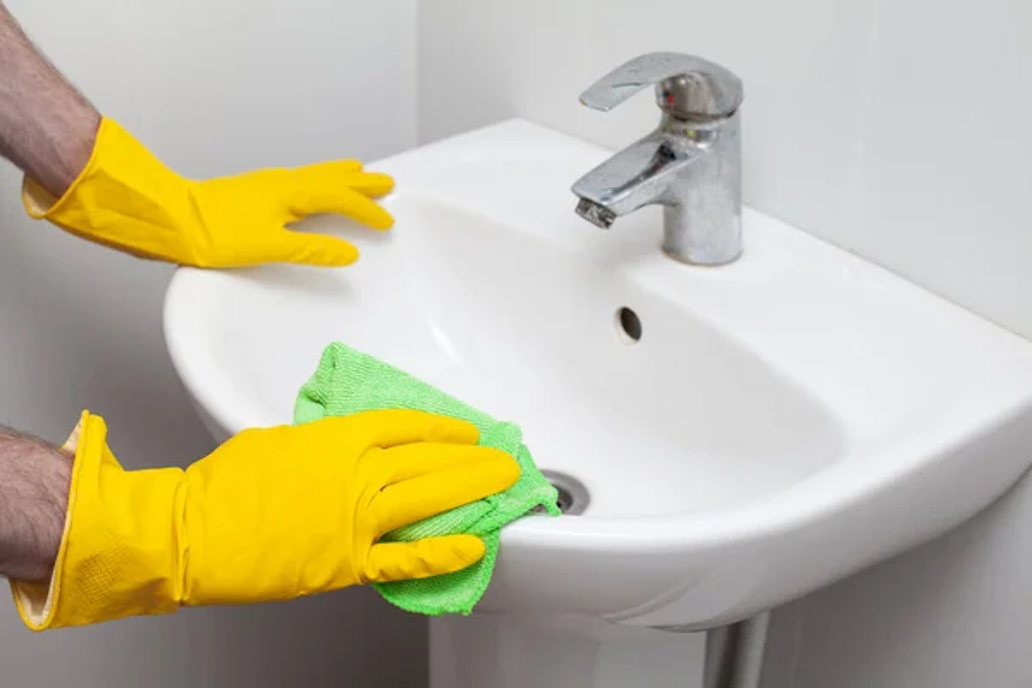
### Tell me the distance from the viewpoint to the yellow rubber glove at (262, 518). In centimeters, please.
109.2cm

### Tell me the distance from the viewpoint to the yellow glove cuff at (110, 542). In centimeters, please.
108.4cm

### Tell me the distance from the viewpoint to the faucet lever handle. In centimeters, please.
126.1cm

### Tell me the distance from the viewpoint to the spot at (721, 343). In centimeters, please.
127.4cm

